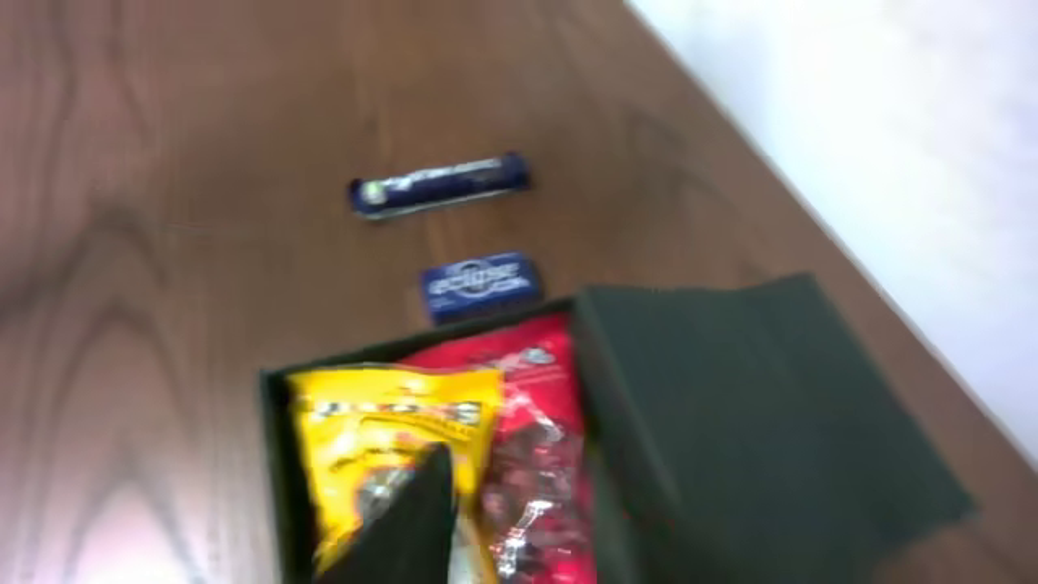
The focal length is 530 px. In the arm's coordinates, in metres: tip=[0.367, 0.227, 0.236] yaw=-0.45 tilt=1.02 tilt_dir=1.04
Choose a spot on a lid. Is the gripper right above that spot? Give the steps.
Lid: pixel (737, 424)
Going straight down, the gripper lands: below the picture
Gap right in the picture ≈ 0.166 m
Gap up in the picture ≈ 0.090 m
Picture right, in the arm's axes = (cos(yaw), sin(yaw)) = (cos(-0.45), sin(-0.45)) = (0.900, -0.435)
Picture up, in the arm's axes = (-sin(yaw), cos(yaw)) = (0.435, 0.900)
Move = gap right · picture right + gap up · picture up = 0.166 · (0.900, -0.435) + 0.090 · (0.435, 0.900) = (0.189, 0.009) m
New position = tip + move = (0.367, 0.227) + (0.189, 0.009) = (0.556, 0.236) m
Distance to move = √(0.189² + 0.009²) = 0.189 m
Lined up (within 0.02 m)? 0.189 ≥ 0.02, so no
